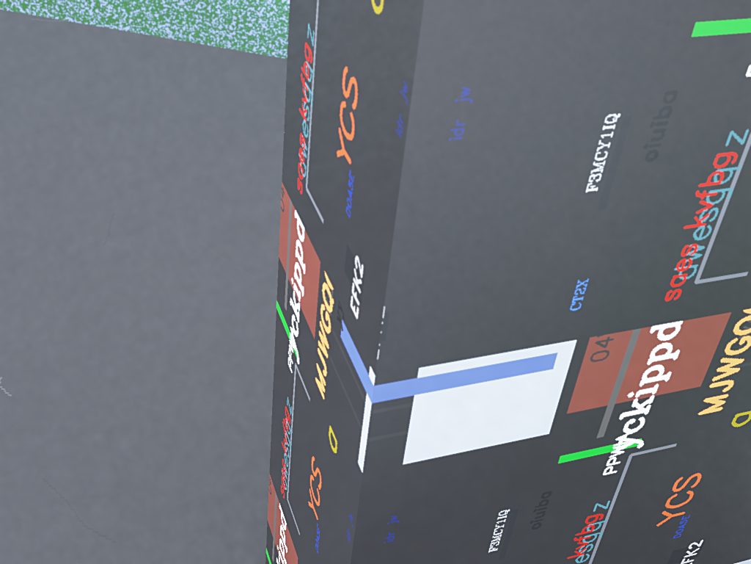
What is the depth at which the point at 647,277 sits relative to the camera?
0.599 feet

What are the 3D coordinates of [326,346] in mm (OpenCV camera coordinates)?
(-10, 13, 202)

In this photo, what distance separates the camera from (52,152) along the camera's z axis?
0.506 m

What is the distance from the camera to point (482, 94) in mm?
144

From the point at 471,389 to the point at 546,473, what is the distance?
3.8 centimetres

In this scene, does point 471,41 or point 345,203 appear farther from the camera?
point 345,203

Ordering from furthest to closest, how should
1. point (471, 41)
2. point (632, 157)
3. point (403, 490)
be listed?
1. point (403, 490)
2. point (632, 157)
3. point (471, 41)

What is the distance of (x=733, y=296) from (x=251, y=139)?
37.2cm

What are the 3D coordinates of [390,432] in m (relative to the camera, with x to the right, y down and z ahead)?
(0.003, 0.028, 0.186)

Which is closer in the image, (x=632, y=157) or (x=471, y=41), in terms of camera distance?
(x=471, y=41)

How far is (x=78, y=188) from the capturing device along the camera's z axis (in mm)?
484

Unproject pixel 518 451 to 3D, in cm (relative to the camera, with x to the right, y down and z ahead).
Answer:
(2.9, 3.4, 20.3)

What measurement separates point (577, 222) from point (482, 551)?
0.089 meters

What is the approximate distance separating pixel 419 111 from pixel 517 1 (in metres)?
0.020

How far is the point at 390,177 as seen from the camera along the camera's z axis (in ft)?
0.503

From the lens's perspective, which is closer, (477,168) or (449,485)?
(477,168)

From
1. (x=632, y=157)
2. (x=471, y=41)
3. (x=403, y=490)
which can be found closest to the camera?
(x=471, y=41)

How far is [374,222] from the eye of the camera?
6.44 inches

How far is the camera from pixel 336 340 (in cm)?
19.5

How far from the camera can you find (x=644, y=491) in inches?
9.06

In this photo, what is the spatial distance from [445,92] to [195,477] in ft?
0.803

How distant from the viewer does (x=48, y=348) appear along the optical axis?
0.398 metres

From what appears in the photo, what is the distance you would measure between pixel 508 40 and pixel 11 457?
0.907 feet
